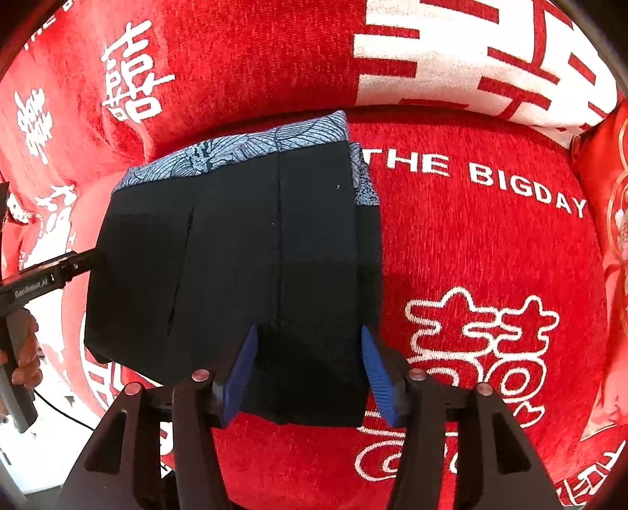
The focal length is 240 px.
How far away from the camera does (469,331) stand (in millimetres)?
137

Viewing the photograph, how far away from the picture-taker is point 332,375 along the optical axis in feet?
0.440

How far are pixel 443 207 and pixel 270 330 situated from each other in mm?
154

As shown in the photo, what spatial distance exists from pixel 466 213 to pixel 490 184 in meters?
0.044

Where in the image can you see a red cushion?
(612, 220)

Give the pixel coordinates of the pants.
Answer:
[236,255]

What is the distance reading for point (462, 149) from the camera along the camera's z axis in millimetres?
169

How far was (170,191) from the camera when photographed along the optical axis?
0.210 meters

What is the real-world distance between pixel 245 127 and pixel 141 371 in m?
0.284

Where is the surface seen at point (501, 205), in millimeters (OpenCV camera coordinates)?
(159, -49, 151)

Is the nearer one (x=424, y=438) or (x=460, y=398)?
(x=424, y=438)

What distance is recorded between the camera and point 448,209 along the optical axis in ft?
0.530

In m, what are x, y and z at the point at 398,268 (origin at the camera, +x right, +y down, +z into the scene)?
(0.061, 0.003, 0.161)

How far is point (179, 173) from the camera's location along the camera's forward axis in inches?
8.26

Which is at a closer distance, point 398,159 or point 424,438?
point 424,438

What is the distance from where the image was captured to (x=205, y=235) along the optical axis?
0.185m

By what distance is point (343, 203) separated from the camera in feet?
0.532

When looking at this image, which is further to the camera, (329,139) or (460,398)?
(329,139)

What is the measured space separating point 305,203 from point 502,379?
19.7cm
